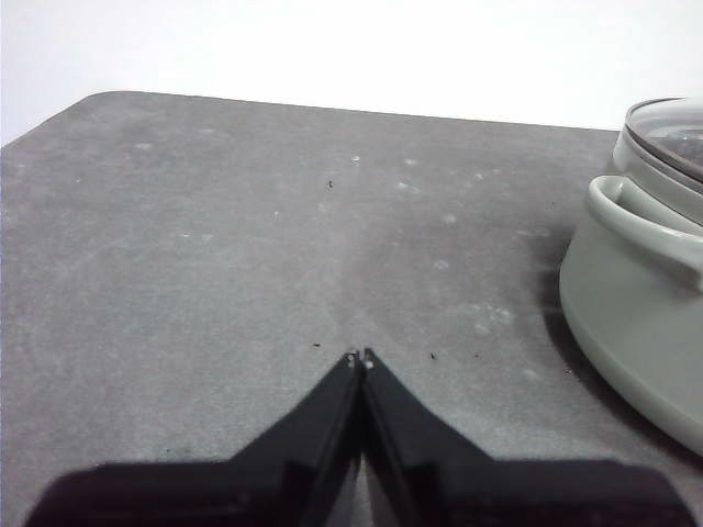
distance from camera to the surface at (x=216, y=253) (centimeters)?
~38.9 centimeters

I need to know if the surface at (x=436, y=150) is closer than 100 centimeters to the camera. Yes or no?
yes

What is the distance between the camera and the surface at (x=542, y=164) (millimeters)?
~618 millimeters

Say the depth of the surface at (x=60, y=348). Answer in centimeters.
~29.0 centimeters

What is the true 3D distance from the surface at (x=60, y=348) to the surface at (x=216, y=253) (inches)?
~5.1 inches

